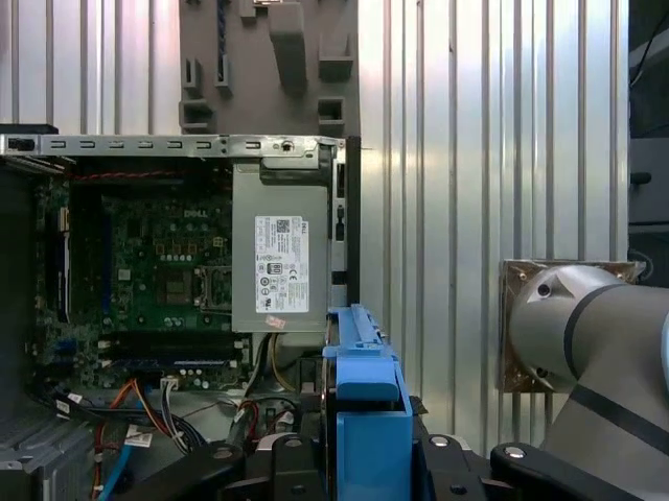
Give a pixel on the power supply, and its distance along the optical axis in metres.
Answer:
(282, 261), 0.333 metres

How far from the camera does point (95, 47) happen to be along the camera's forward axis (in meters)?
0.484

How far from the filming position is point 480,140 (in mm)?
497

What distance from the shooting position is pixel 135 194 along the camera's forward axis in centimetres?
41.7

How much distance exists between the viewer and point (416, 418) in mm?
134

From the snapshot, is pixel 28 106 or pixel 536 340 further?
pixel 28 106

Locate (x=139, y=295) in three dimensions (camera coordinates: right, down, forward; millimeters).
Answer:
(-220, 45, 469)

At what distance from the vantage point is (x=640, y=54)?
119.0cm

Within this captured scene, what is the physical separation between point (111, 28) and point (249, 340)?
40.3cm

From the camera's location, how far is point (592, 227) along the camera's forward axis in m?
0.500

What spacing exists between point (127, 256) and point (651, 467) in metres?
0.512

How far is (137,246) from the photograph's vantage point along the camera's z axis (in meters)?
0.469

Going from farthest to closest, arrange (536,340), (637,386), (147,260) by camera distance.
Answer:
(147,260), (536,340), (637,386)

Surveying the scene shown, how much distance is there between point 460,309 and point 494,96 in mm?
261

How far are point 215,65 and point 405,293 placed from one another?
1.108ft

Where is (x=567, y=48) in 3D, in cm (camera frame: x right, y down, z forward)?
(28.6, -25.5, 50.0)

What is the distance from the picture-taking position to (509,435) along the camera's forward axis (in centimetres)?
50.2

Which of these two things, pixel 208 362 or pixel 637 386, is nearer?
pixel 637 386
